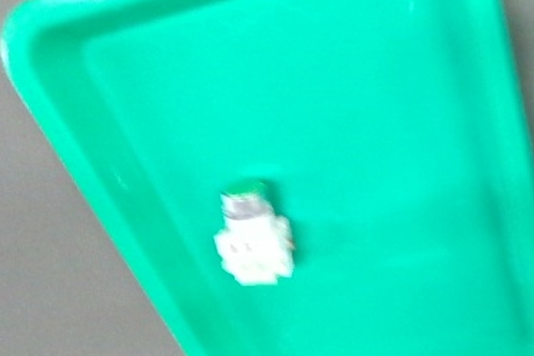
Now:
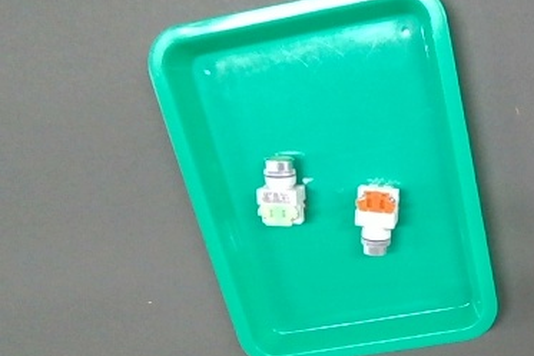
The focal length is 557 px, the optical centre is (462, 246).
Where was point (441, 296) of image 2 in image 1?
[492, 342]
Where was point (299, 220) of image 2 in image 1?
[287, 271]
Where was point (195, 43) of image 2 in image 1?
[80, 22]
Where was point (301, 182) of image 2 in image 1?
[281, 215]
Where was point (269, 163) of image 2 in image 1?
[229, 201]
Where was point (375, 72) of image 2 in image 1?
[374, 44]
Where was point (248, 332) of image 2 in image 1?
out of view
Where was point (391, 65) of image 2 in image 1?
[398, 31]
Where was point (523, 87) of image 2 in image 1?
out of view
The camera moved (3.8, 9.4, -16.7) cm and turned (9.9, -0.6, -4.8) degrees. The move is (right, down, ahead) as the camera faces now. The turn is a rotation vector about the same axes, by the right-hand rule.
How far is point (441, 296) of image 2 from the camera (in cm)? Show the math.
Match in image 1: (492, 342)
Lens distortion: small
Without the rotation = (492, 342) rotated by (-9.9, 0.6, 4.8) degrees = (487, 448)
Parallax in y = 448 - 296 = 152 px
Pixels from centre = 448 - 246 = 202 px
Depth = (focal length · move down - pixels from centre · move ahead) / parallax = (557 · 9.4 - 202 · (-16.7)) / 152 = (5235.8 - (-3373.4)) / 152 = 8609.2 / 152 = 56.6 cm
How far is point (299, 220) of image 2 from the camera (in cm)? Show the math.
Match in image 1: (287, 271)
Lens distortion: small
Without the rotation = (287, 271) rotated by (-9.9, 0.6, 4.8) degrees = (284, 354)
Parallax in y = 354 - 220 = 134 px
Pixels from centre = 354 - 246 = 108 px
Depth = (focal length · move down - pixels from centre · move ahead) / parallax = (557 · 9.4 - 108 · (-16.7)) / 134 = (5235.8 - (-1803.6)) / 134 = 7039.4 / 134 = 52.5 cm
